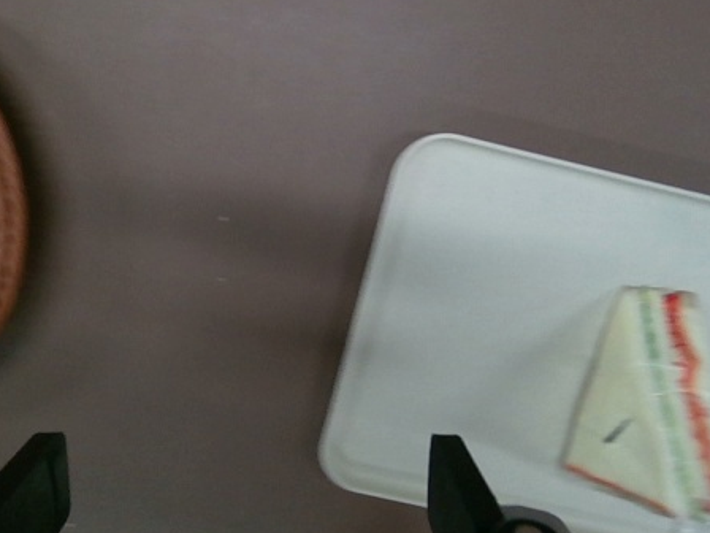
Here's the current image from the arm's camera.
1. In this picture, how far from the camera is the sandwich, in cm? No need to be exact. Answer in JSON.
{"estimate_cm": 39}
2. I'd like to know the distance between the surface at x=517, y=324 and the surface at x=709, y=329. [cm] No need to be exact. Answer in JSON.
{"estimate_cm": 13}
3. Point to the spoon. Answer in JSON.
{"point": null}
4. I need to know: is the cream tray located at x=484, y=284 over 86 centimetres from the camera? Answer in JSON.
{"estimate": false}
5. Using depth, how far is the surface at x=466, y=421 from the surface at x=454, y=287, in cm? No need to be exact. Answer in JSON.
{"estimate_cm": 10}
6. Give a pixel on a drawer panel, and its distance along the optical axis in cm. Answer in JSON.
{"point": null, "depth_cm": null}
